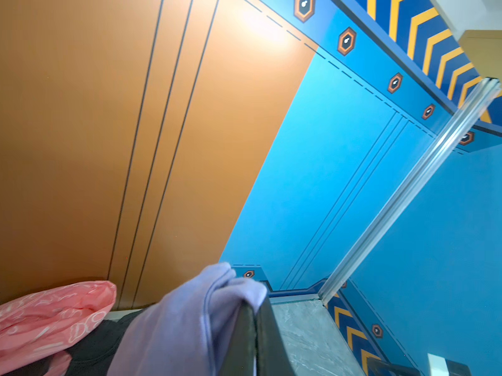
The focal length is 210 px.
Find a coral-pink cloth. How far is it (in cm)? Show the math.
Pixel: (36, 325)
Edges: (25, 296), (48, 355)
Size in pixels = sqrt((48 - 25)^2 + (355 - 296)^2) = 63 px
Physical size ≈ 12.3 cm
Distance from the camera = focal length * physical size / size in pixels = 210 * 12.3 / 63 = 41.0 cm
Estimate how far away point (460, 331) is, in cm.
60.5
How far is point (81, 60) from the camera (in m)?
0.308
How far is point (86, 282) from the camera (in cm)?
47.5
